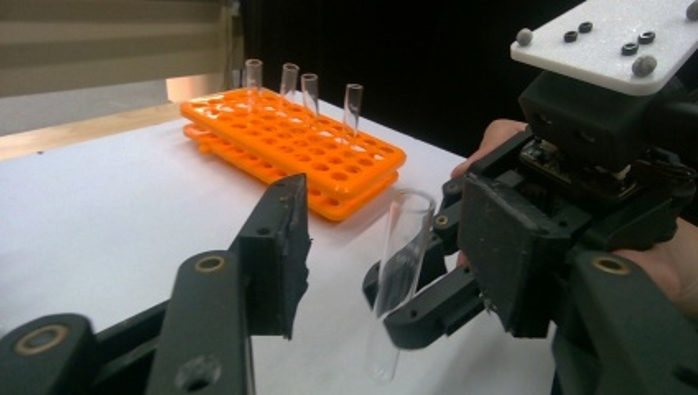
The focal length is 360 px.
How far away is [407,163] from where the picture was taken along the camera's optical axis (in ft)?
1.577

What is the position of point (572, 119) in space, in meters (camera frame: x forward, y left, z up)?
(0.129, -0.081, 0.029)

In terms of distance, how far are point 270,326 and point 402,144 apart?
1.534ft

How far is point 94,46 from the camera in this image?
1338 millimetres

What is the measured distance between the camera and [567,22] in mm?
139

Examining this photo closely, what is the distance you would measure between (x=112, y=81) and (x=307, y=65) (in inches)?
31.28

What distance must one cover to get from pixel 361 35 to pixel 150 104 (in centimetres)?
146.5

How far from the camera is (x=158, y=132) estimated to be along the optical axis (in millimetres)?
445

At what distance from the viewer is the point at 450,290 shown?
0.132 meters

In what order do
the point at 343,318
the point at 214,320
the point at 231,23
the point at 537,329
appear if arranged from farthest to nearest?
1. the point at 231,23
2. the point at 343,318
3. the point at 537,329
4. the point at 214,320

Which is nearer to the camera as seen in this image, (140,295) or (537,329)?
(537,329)

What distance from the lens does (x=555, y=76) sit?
13.8 centimetres

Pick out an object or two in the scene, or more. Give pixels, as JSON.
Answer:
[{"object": "clear test tube", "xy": [402, 264]}]

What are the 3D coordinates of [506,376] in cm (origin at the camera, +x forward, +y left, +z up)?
(23.7, -10.5, -11.9)

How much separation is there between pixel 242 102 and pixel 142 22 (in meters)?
1.326

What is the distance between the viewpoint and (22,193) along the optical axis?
12.35 inches

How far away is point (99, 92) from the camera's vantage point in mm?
2096
